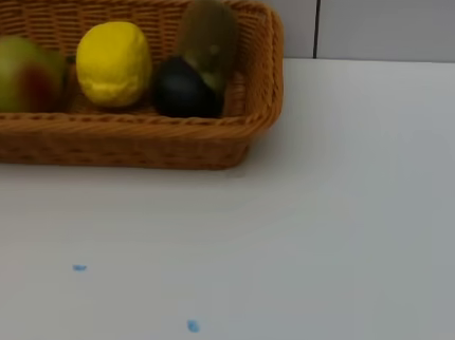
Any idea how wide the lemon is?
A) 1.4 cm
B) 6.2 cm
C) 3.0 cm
B
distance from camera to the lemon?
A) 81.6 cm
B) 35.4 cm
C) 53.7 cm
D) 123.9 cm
C
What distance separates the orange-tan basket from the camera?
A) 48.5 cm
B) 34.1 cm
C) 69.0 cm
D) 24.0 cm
A
